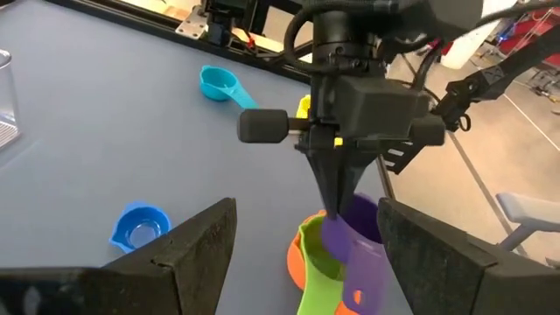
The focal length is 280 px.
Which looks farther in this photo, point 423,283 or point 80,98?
point 80,98

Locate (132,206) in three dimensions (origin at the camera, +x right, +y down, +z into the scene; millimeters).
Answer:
(-160, 50, 302)

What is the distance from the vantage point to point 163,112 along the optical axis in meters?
0.447

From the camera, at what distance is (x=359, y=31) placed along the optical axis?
0.213m

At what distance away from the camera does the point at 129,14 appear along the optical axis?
0.590m

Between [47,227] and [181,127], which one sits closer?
[47,227]

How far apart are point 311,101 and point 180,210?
0.215 meters

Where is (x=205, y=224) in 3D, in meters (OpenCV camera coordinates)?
(-0.022, 0.018, 0.080)

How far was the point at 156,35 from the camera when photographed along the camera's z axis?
590 mm

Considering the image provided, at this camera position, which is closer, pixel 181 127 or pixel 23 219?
pixel 23 219

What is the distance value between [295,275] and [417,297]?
0.837 feet

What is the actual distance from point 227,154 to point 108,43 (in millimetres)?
330

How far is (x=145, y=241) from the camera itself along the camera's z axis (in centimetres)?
30.3

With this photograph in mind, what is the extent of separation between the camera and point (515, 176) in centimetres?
247.7

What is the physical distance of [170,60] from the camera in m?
0.548

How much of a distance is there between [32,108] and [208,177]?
250mm

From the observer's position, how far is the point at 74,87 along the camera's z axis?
422mm

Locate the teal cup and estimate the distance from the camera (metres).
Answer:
(219, 85), 0.521 metres
